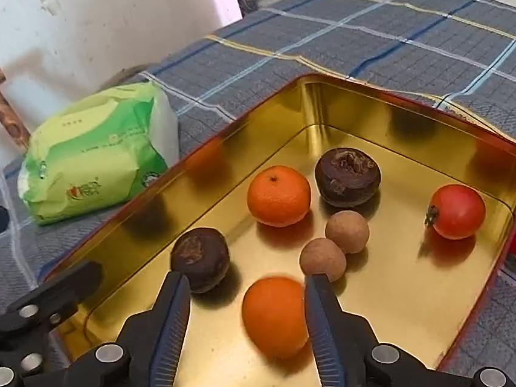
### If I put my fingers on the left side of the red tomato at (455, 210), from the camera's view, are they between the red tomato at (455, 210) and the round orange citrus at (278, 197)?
yes

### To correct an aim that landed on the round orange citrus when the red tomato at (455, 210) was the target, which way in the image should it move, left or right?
right

